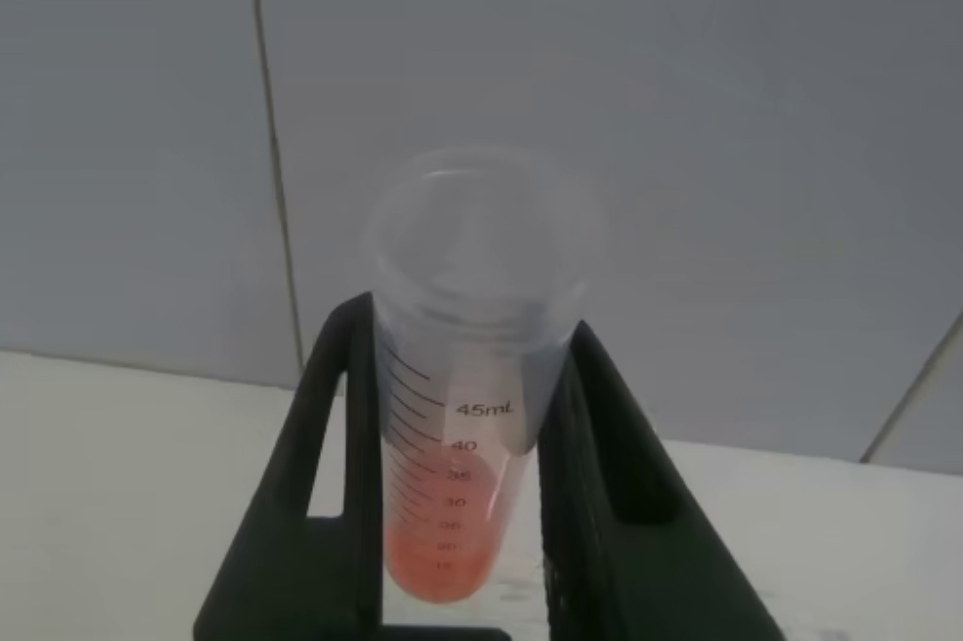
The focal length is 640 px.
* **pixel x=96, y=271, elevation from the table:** 0.09 meters.
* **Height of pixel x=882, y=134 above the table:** 0.22 meters.
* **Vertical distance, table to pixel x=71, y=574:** 0.00 meters.
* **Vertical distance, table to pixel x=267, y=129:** 0.20 meters.
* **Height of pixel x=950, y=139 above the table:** 0.22 meters.
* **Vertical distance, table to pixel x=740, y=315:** 0.11 meters.
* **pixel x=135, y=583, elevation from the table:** 0.00 meters.
